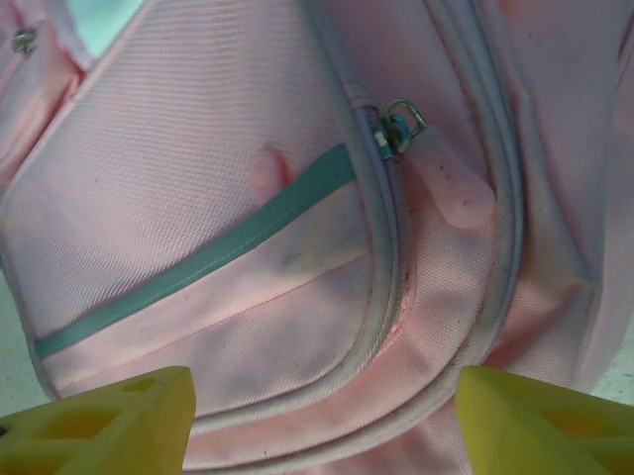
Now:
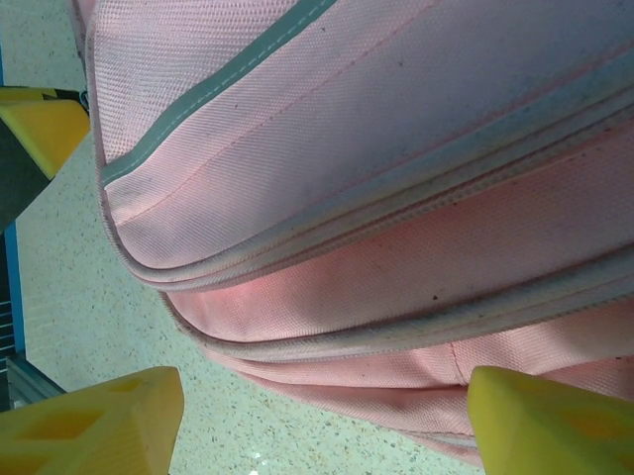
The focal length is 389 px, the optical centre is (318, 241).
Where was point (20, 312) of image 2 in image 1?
out of view
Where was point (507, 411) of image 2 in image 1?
on the gripper
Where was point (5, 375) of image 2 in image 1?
out of view
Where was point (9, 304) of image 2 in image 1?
out of view
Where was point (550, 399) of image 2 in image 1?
on the gripper
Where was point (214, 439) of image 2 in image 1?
out of view
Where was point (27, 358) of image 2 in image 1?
out of view
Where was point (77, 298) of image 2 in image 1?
hidden
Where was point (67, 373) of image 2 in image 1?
out of view
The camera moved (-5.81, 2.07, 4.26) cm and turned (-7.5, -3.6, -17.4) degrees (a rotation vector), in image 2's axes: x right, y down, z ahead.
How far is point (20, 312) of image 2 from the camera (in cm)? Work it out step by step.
Same point in image 1: out of view, so can't triangulate
Depth ≈ 56.8 cm
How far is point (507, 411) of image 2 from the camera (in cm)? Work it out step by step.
Same point in image 1: it moves with the camera, so can't triangulate
Depth ≈ 7.5 cm
